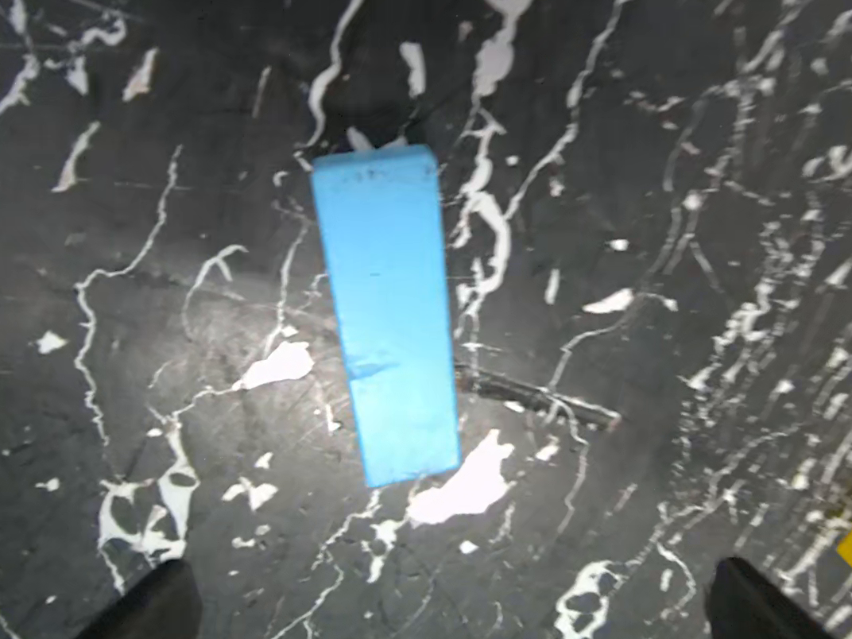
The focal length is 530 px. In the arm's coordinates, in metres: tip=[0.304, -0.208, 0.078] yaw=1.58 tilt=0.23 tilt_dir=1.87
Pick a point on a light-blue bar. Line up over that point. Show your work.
Light-blue bar: pixel (385, 314)
Where the gripper would land: (409, 397)
Error right in the image ≈ -0.006 m
Error up in the image ≈ 0.024 m
Image right, in the arm's axes = (cos(yaw), sin(yaw)) = (cos(1.58), sin(1.58)) = (-0.009, 1.000)
Image up, in the arm's axes = (-sin(yaw), cos(yaw)) = (-1.000, -0.009)
Move = error right · image right + error up · image up = -0.006 · (-0.009, 1.000) + 0.024 · (-1.000, -0.009) = (-0.024, -0.006) m
New position = tip + move = (0.304, -0.208) + (-0.024, -0.006) = (0.280, -0.214) m
Length of the move = √((-0.024)² + (-0.006)²) = 0.025 m
Lined up before moving (within 0.02 m)? 0.025 ≥ 0.02, so no
